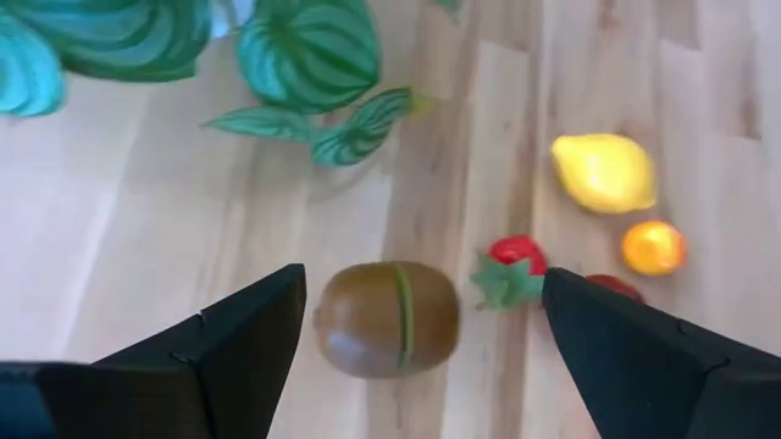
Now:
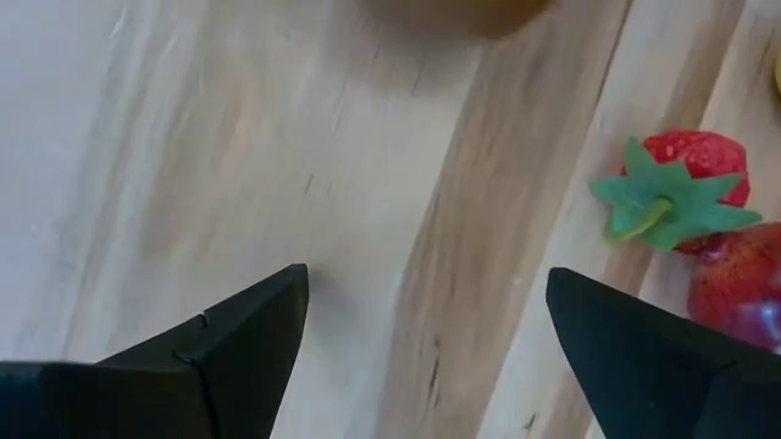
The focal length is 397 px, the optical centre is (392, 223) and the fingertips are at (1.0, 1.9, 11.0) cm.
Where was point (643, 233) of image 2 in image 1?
[502, 300]
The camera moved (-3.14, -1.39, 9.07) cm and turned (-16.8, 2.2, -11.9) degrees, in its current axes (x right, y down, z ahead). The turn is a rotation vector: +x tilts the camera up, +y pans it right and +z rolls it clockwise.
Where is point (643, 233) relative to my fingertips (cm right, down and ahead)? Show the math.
In image 1: (502, 300)
Lens distortion: small
Without the rotation = (502, 300) rotated by (16.8, -2.2, 11.9) degrees = (478, 202)
Disparity in x = 478 - 643 = -165 px
Pixels from centre = 478 - 392 = 86 px
Depth = (focal length * move right - pixels from centre * move ahead) / disparity = (397 * (-3.14) - 86 * 9.07) / (-165) = (-1246.58 - 780.02) / (-165) = -2026.6 / (-165) = 12.3 cm
Right of the camera = (x - centre x) * depth / focal length = (643 - 392) * 12.3 / 397 = 7.8 cm
Down from the camera = (y - centre y) * depth / focal length = (233 - 223) * 12.3 / 397 = 0.3 cm
From the fingertips = (right, down, depth) - fingertips = (7.8, 0.3, 12.3) - (1.0, 1.9, 11.0) = (6.8, -1.6, 1.3) cm
Would the fingertips close on that exact spot? no
